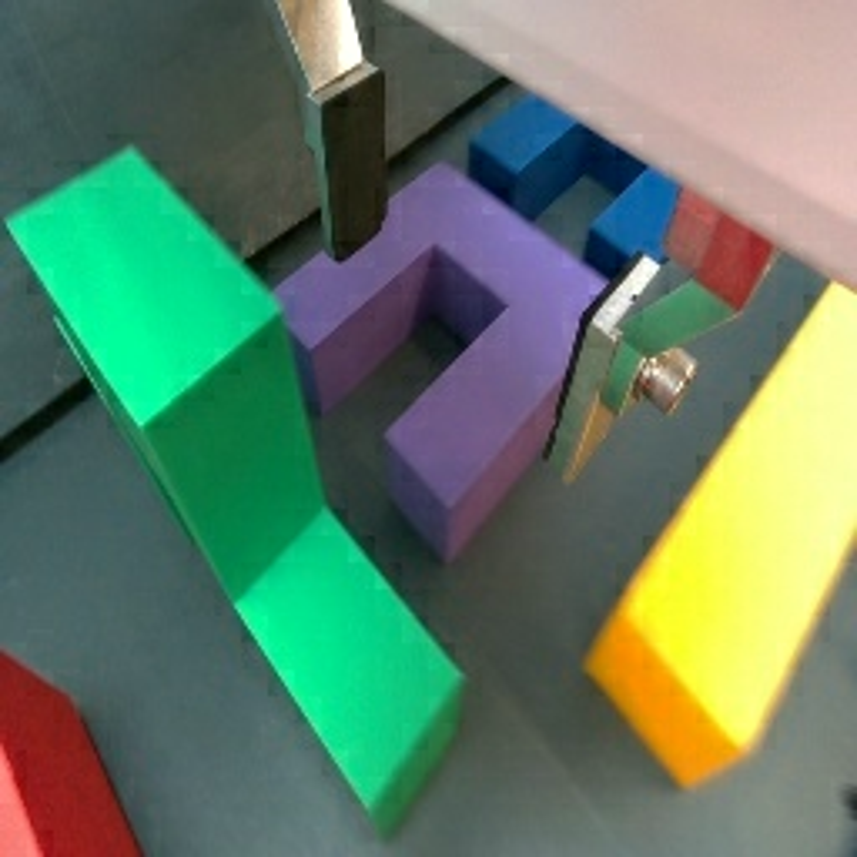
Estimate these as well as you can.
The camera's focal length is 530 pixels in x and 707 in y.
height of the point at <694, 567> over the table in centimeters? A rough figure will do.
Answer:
4
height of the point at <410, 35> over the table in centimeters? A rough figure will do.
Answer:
4
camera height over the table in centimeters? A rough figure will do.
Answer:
17
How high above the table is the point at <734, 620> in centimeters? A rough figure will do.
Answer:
4
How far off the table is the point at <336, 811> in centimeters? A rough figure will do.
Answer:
0
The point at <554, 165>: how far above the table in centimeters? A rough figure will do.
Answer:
2
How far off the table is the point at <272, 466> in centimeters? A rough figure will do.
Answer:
7
